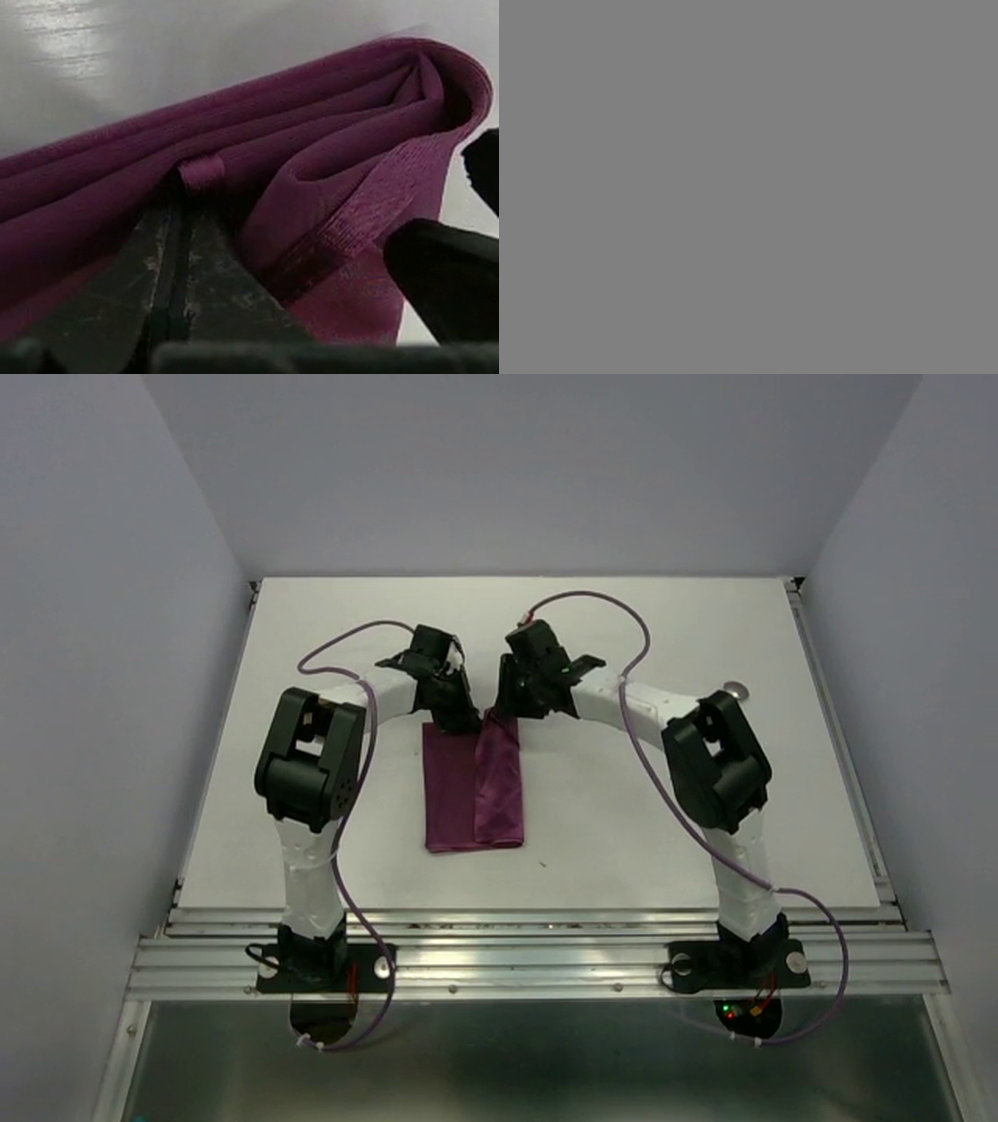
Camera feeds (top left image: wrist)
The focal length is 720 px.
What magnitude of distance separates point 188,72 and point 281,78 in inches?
0.84

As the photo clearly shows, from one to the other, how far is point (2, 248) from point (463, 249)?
3.03 inches

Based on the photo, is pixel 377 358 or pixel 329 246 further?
pixel 329 246

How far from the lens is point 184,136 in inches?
5.45

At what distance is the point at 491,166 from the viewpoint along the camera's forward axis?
6.16 inches

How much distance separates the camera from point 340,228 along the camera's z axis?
0.136m

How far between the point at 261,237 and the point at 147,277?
43 mm

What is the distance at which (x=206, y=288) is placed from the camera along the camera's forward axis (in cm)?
9.7

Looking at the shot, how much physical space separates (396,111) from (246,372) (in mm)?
127

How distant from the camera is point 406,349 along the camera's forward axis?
0.036 metres

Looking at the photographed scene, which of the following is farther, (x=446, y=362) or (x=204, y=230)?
(x=204, y=230)

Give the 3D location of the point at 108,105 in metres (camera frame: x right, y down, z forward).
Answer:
(-0.026, -0.015, 0.132)

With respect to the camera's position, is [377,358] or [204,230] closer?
[377,358]

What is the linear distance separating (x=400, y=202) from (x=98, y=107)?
0.062 metres

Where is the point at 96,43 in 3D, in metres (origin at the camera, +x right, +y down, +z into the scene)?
(-0.027, -0.025, 0.123)

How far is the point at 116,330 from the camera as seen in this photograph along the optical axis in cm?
8.3

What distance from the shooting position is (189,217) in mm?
133

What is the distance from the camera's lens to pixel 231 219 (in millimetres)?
148

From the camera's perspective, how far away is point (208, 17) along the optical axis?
0.437 ft

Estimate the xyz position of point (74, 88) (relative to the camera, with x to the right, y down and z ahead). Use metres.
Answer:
(-0.031, -0.018, 0.126)

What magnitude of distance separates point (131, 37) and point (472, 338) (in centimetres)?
7.7
